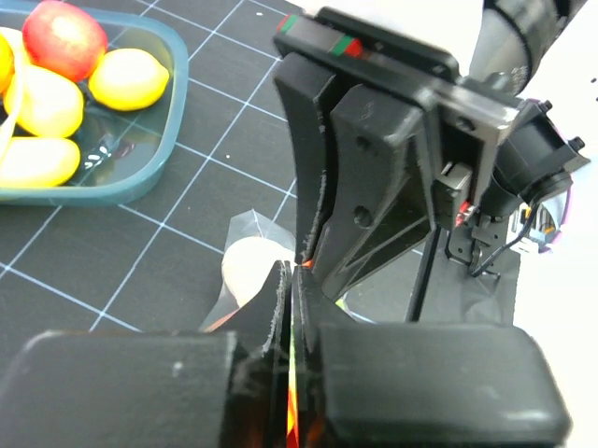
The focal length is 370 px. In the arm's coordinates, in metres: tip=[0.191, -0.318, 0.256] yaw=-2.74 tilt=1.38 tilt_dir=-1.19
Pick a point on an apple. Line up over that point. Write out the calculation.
Apple: at (64, 37)
Going straight down, the gripper lands at: (264, 360)
Offset right in the image: about -0.226 m
Offset up in the image: about 0.298 m
Image right, in the arm's axes = (cos(yaw), sin(yaw)) = (cos(-2.74), sin(-2.74)) = (-0.920, -0.391)
Image up, in the arm's axes = (-sin(yaw), cos(yaw)) = (0.391, -0.920)
Move = offset right * image right + offset up * image up = -0.226 * (-0.920, -0.391) + 0.298 * (0.391, -0.920) = (0.324, -0.186) m
Target = tip + move = (0.191, -0.318) + (0.324, -0.186) = (0.515, -0.504) m
Distance to move = sqrt(0.324^2 + (-0.186)^2) = 0.374 m
Lined up to begin with (within 0.02 m)? 0.374 >= 0.02, so no
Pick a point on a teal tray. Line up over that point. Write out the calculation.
Teal tray: at (171, 112)
Going straight down, the gripper lands at: (264, 360)
Offset right in the image: about -0.110 m
Offset up in the image: about 0.232 m
Image right, in the arm's axes = (cos(yaw), sin(yaw)) = (cos(-2.74), sin(-2.74)) = (-0.920, -0.391)
Image up, in the arm's axes = (-sin(yaw), cos(yaw)) = (0.391, -0.920)
Move = offset right * image right + offset up * image up = -0.110 * (-0.920, -0.391) + 0.232 * (0.391, -0.920) = (0.192, -0.170) m
Target = tip + move = (0.191, -0.318) + (0.192, -0.170) = (0.383, -0.488) m
Distance to move = sqrt(0.192^2 + (-0.170)^2) = 0.256 m
Lined up to begin with (within 0.02 m)? 0.256 >= 0.02, so no
